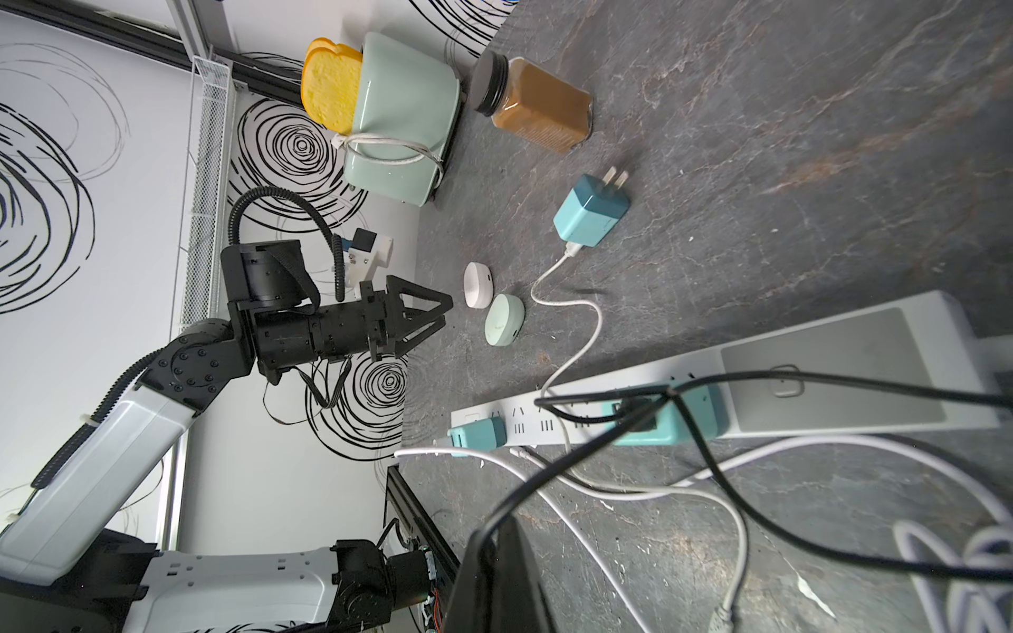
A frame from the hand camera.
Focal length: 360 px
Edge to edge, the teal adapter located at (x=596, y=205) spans 4.7cm.
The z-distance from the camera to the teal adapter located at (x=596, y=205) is 28.5cm.
